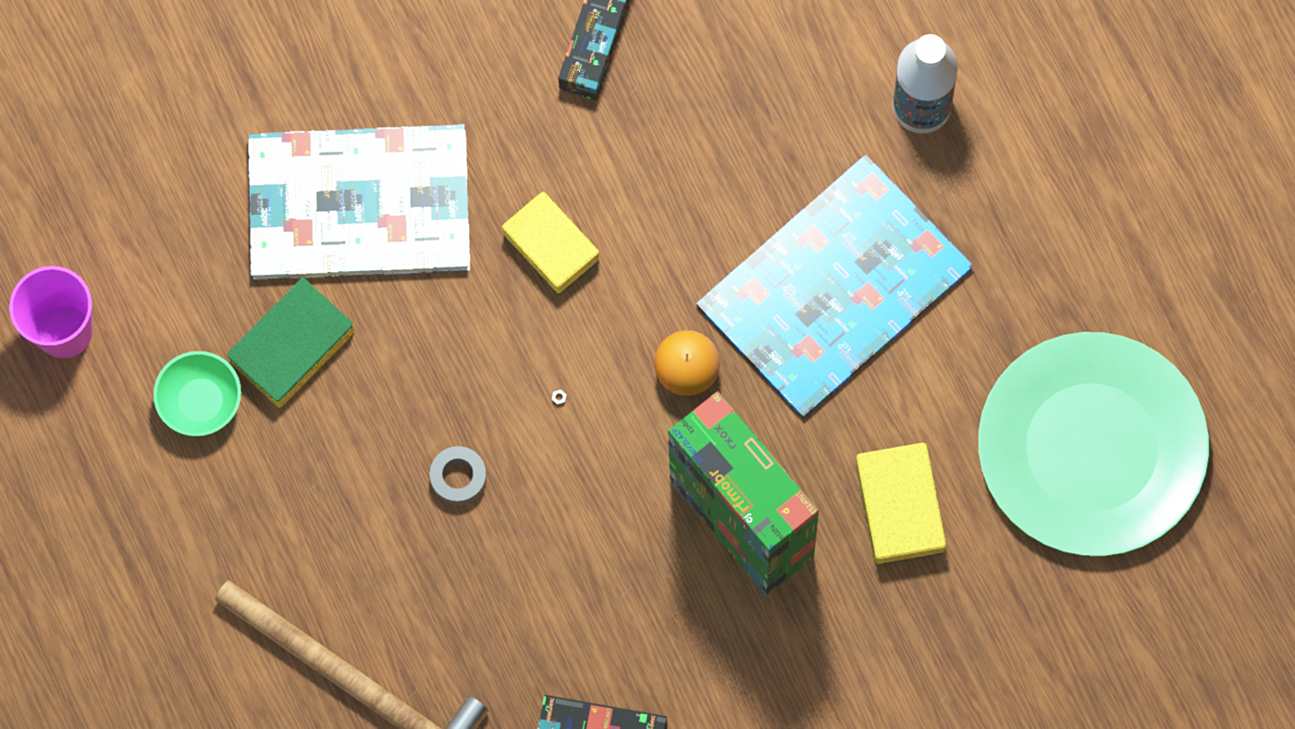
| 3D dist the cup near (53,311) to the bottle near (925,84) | 0.94 meters. |
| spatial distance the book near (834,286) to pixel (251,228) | 0.61 meters. |
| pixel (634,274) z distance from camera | 4.55 meters. |
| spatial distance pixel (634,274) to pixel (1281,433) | 0.69 meters. |
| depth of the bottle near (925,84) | 4.45 meters. |
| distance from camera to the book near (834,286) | 4.53 meters. |
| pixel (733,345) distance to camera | 4.52 meters. |
